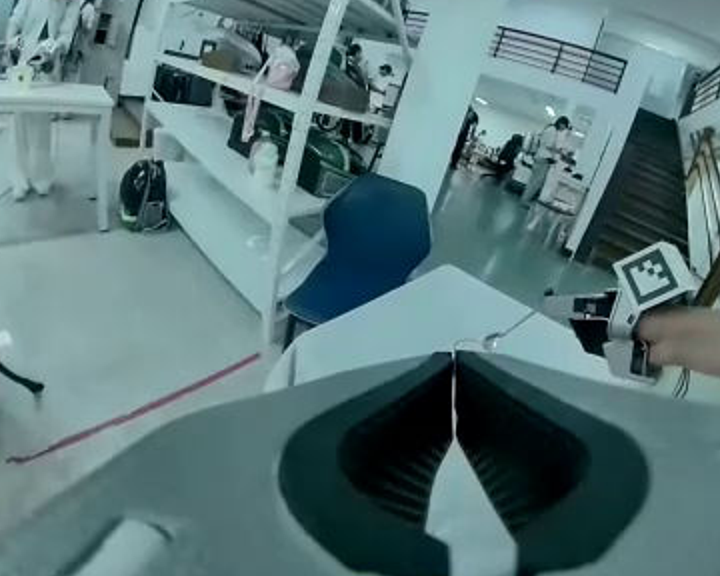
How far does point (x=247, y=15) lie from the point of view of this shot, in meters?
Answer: 1.57
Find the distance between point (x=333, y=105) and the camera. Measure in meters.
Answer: 1.07
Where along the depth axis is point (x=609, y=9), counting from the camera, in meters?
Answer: 2.97
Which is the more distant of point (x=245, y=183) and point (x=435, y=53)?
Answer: point (x=245, y=183)
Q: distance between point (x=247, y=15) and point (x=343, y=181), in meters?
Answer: 1.50
